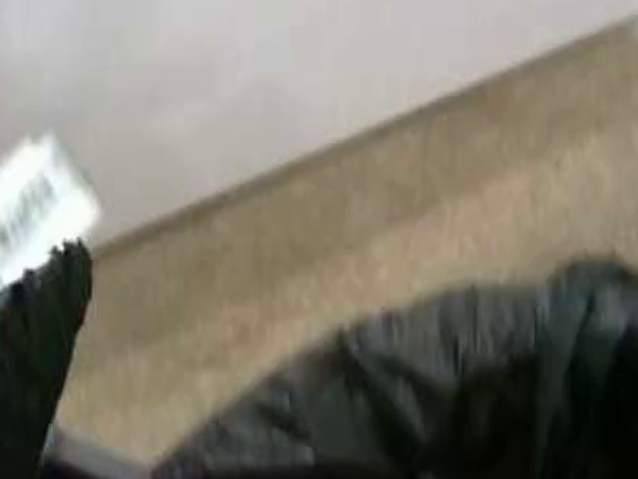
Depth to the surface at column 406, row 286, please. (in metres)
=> Its depth is about 0.712 metres.
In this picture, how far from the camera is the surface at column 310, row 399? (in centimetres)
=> About 23.8 centimetres from the camera.
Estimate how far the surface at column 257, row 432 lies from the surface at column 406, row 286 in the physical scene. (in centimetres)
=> Somewhere around 48.5 centimetres.
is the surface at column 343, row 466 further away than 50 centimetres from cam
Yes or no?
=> No.
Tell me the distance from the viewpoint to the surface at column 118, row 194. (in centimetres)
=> About 76.4 centimetres.
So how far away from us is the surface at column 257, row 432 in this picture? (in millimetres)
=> It's 239 millimetres away.
